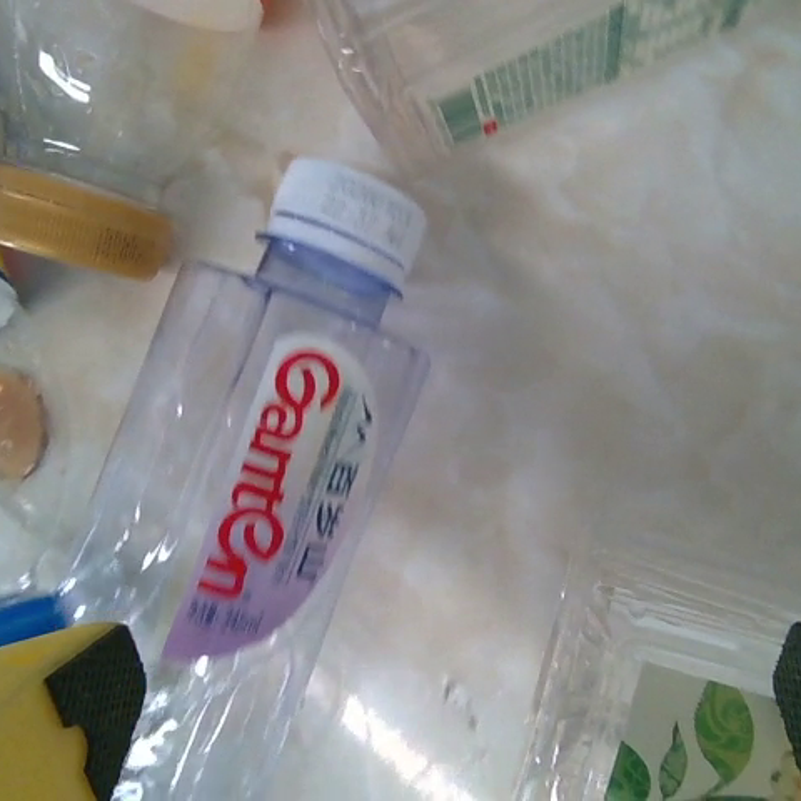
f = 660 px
Q: In the camera image, does the gold cap located at (74, 217) fail to be on the gripper's right? Return JSON.
A: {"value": "yes"}
Q: Turning the camera which way, left or right, would succeed in moving the leaf label located at (675, 718) toward the centre of the frame? Return JSON.
A: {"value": "right"}
